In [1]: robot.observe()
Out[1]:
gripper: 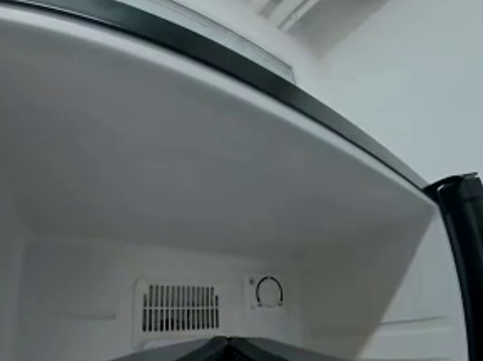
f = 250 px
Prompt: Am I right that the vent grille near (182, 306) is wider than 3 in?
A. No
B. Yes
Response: A

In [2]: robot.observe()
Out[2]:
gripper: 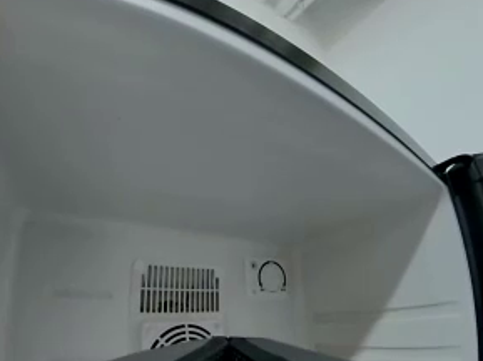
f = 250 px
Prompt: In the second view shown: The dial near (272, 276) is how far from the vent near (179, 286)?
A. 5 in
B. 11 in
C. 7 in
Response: A

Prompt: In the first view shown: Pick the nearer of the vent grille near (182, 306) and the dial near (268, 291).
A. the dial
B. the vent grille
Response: B

